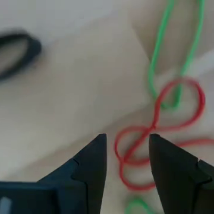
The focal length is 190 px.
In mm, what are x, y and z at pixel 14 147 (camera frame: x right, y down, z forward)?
(-61, 27, 125)

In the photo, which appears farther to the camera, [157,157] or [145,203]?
[145,203]

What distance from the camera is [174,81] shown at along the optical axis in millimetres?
122

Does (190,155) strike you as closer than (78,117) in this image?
Yes

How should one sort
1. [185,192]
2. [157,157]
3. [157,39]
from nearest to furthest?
[185,192]
[157,157]
[157,39]

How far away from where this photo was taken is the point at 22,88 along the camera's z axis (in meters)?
0.123

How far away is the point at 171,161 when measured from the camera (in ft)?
0.248

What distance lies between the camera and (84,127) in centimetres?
12.4

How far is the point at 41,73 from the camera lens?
0.402 feet

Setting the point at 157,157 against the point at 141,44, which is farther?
the point at 141,44

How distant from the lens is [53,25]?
0.121m

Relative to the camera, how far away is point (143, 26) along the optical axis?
0.120 meters

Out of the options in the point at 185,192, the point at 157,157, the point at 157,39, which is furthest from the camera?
the point at 157,39

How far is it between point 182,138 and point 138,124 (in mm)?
29

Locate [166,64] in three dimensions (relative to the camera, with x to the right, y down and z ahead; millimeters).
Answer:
(37, -27, 121)

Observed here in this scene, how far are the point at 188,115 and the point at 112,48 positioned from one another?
0.064m

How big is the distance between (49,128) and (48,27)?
0.210 feet

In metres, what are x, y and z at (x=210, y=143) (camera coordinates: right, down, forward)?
(0.067, 0.023, 0.123)

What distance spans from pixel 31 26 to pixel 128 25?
62mm

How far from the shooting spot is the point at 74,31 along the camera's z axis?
0.121 meters

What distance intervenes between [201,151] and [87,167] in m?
0.089

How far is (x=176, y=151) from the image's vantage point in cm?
8.2
